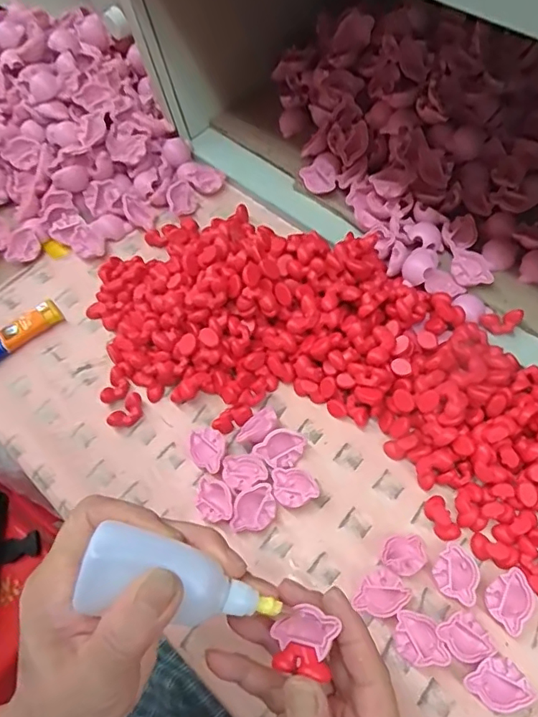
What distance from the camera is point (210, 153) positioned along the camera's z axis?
2.008 feet

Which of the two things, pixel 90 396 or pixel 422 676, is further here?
pixel 90 396

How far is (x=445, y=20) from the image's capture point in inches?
19.12

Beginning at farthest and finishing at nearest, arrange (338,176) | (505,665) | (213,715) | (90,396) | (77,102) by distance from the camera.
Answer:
(77,102) → (338,176) → (90,396) → (213,715) → (505,665)

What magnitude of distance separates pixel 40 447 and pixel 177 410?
11.3 centimetres

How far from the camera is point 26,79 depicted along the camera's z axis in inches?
22.73

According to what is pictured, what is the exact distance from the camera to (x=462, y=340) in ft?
1.271

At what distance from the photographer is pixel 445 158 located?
46.5cm

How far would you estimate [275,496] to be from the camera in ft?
1.146

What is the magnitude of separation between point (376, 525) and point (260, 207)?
1.103ft

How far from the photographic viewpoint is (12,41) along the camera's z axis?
60.5cm

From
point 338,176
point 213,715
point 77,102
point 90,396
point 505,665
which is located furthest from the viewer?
point 77,102

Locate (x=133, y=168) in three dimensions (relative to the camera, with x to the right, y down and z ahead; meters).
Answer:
(-0.127, -0.179, 0.550)

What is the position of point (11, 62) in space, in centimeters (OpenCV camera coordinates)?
(-25.0, -28.8, 59.2)

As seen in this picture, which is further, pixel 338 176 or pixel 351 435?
pixel 338 176

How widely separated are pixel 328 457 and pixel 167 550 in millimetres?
172

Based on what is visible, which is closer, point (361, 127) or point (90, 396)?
point (90, 396)

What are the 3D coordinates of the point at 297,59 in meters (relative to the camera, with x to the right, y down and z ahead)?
(0.033, -0.300, 0.575)

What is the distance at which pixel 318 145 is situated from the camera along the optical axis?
0.519m

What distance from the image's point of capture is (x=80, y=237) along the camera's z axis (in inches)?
20.66

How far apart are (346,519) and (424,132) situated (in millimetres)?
348

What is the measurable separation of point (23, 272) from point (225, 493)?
0.314 m

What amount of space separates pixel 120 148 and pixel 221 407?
29.5 centimetres
